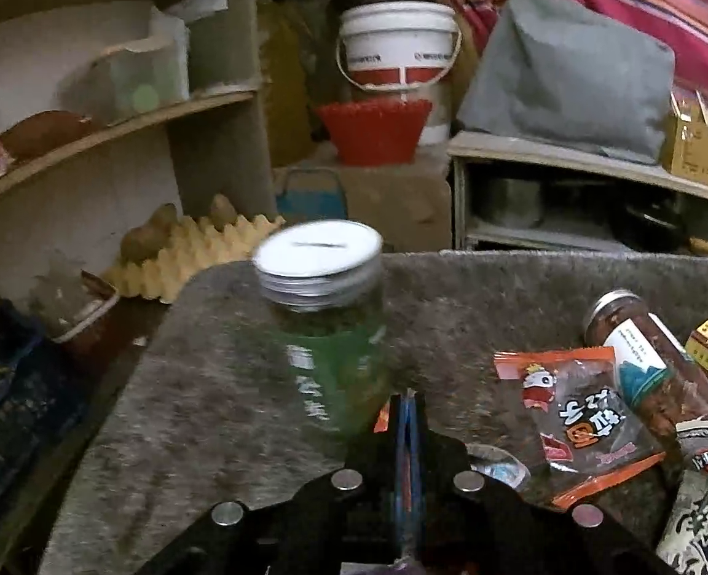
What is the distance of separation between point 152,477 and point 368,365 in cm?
16.9

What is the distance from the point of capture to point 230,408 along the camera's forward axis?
0.25 m

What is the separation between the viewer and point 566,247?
733mm

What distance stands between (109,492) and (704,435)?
1.189 ft

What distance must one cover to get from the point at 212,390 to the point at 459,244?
0.63 metres

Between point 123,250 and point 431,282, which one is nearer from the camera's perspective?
point 431,282

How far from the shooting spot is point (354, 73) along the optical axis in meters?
0.83

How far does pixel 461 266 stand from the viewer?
14.37 inches

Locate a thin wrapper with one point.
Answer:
(383,417)

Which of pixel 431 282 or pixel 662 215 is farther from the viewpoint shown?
pixel 662 215

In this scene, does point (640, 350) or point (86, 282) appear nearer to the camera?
point (640, 350)

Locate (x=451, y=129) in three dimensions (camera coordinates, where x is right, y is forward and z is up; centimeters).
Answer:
(24.2, 90.9, 41.7)

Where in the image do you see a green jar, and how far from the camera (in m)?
[333,346], 0.170 m

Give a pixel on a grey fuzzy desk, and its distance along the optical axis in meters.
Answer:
(210, 414), 0.250 meters

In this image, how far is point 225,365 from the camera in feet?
0.96

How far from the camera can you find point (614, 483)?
0.15 metres

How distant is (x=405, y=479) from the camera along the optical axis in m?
0.08

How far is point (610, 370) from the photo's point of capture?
0.649ft

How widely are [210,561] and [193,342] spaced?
29.7 cm

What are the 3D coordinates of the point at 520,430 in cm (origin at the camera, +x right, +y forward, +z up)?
(10.3, 21.0, -9.0)
